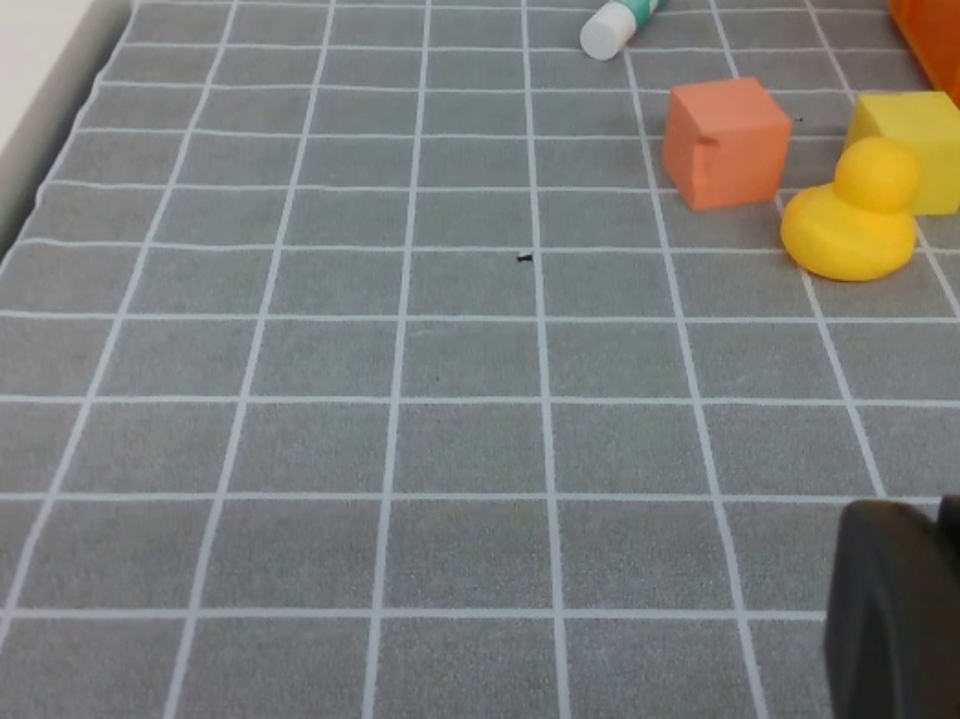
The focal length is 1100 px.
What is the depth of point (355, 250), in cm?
44.3
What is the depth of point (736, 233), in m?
0.45
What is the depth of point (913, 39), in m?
0.55
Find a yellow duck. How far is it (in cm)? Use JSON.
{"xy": [847, 230], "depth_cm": 41.6}
